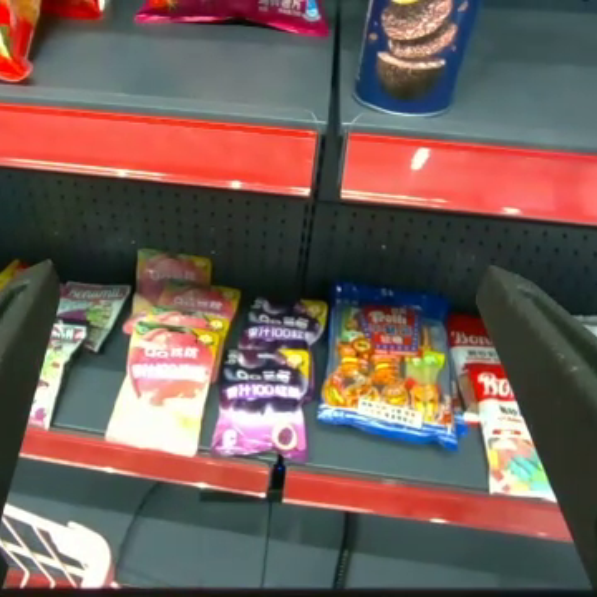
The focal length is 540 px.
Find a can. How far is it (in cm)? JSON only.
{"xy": [418, 30], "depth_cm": 30.5}
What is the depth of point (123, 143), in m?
0.336
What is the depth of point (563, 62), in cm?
40.6
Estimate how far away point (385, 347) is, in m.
0.690
